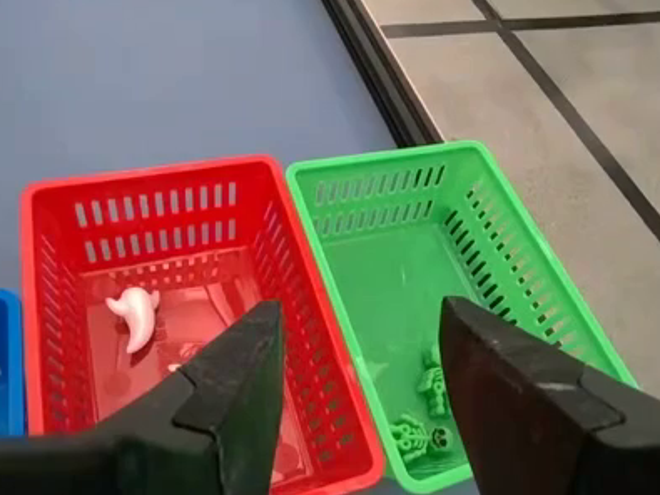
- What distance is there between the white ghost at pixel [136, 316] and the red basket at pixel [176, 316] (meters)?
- 0.02 meters.
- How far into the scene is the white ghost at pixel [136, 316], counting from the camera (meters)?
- 0.25 meters.
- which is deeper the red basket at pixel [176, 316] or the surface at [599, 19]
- The surface at [599, 19].
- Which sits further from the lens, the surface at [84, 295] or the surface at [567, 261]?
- The surface at [567, 261].
